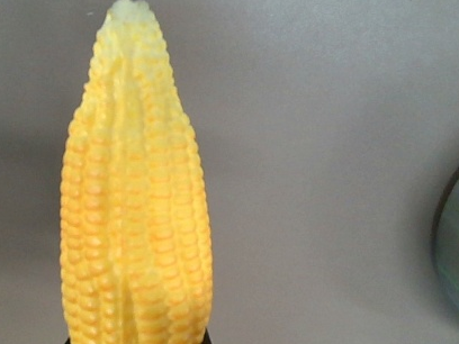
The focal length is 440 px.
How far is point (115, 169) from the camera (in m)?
0.115
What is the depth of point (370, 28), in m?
0.300
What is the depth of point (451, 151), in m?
0.326
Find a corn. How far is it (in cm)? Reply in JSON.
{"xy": [135, 215], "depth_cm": 11.4}
